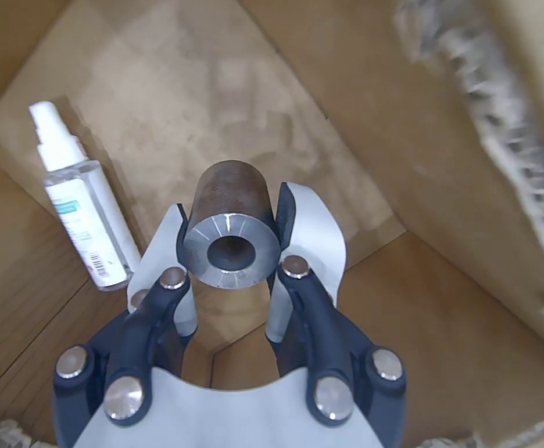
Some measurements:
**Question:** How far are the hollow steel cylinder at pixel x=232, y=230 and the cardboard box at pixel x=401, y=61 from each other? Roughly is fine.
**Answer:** roughly 75 mm

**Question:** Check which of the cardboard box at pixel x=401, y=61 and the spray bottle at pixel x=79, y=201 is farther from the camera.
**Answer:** That's the spray bottle.

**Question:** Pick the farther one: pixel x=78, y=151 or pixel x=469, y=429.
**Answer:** Pixel x=78, y=151, I'd say.

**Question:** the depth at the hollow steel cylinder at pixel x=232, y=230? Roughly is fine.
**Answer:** About 102 mm from the camera.

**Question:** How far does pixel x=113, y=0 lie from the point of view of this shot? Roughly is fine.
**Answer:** About 159 mm from the camera.

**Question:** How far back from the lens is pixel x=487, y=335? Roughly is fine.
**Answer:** 152 mm.

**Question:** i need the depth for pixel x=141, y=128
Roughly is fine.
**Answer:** Maybe 194 mm.

